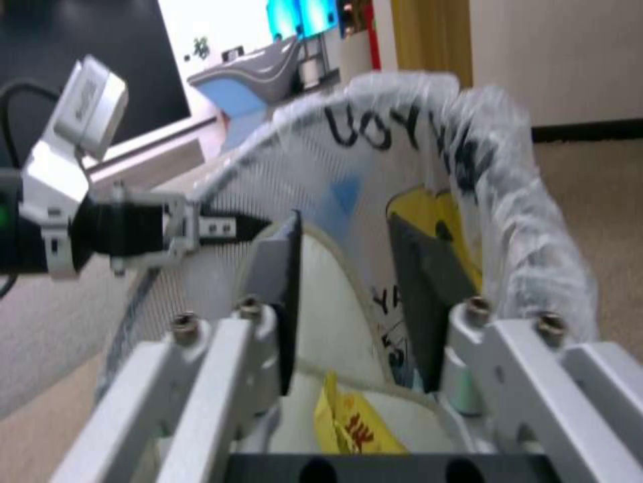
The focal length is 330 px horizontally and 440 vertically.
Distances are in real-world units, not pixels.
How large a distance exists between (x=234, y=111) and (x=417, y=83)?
15.764ft

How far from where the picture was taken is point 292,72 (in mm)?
4599

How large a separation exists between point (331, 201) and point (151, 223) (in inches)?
4.56

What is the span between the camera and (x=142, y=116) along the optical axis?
418.7cm

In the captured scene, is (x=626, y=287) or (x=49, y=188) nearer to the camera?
(x=49, y=188)

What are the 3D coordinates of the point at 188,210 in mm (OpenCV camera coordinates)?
(-82, -14, 200)

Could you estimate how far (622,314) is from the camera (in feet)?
1.747

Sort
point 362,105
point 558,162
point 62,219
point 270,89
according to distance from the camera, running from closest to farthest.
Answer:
point 62,219
point 362,105
point 558,162
point 270,89

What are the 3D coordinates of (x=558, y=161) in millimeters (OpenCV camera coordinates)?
(753, -191, 1029)

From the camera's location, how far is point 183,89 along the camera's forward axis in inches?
176.47

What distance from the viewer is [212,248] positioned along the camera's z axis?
22.7cm

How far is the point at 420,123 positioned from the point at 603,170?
1007 mm

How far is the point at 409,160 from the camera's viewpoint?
0.718 feet

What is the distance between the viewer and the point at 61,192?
16.3cm

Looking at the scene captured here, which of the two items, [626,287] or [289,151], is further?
[626,287]

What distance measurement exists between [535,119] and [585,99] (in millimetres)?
151

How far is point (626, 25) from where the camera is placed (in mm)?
991
